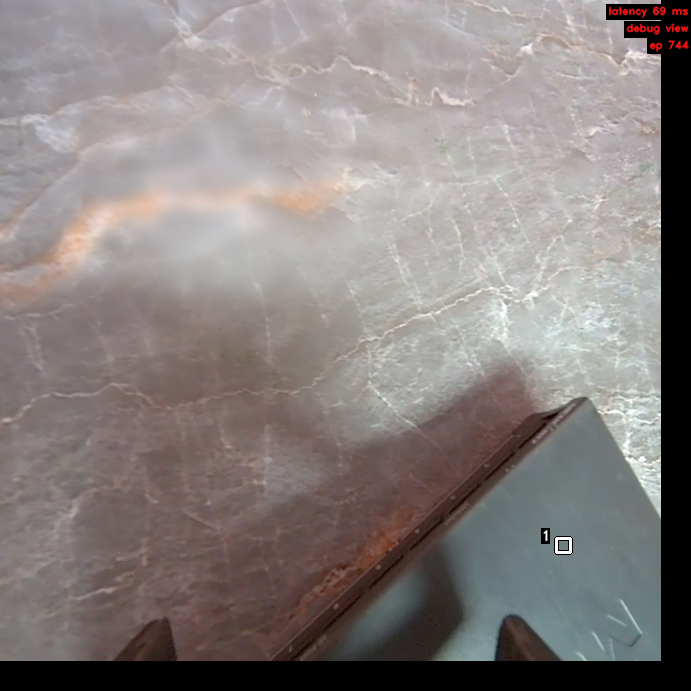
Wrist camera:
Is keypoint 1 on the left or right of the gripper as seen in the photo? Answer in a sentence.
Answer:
In the photo, keypoint 1 is found to the right of the gripper.
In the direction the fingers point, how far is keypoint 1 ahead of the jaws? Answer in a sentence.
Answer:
The approach depth from the fingertips to keypoint 1 is about 2.5 cm.
